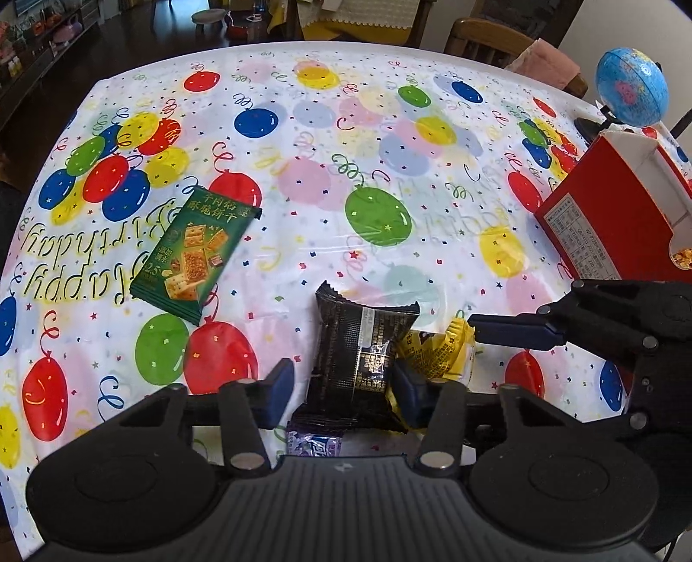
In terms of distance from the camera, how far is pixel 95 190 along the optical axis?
19.5cm

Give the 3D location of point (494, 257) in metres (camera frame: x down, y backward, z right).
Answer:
(-0.023, -0.224, 0.114)

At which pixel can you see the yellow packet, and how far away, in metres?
(445, 354), 0.140 metres

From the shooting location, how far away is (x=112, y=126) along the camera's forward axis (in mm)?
228

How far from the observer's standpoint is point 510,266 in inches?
8.79

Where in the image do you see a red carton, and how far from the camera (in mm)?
[606,215], 186 mm

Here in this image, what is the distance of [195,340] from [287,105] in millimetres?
225

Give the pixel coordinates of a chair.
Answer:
(488, 39)

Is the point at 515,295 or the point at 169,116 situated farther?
the point at 169,116

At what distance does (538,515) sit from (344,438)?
128mm

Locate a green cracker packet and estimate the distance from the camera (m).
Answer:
[197, 255], 0.175 m

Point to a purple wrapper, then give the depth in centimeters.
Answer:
[313,445], 14.9 centimeters

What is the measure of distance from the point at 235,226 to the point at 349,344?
102 mm

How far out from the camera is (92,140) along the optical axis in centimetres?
21.8

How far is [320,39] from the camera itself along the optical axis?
1443mm

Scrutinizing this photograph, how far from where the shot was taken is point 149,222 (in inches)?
7.51

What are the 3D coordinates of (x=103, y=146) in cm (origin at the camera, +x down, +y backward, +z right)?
(-13.0, -21.5, -22.0)

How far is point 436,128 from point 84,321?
338 millimetres

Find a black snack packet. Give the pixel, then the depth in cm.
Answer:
(358, 359), 14.6 cm

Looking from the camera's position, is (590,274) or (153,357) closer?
(153,357)

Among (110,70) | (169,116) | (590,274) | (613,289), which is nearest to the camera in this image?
(613,289)

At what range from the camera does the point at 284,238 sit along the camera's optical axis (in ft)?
0.661

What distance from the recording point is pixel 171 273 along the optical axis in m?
0.168
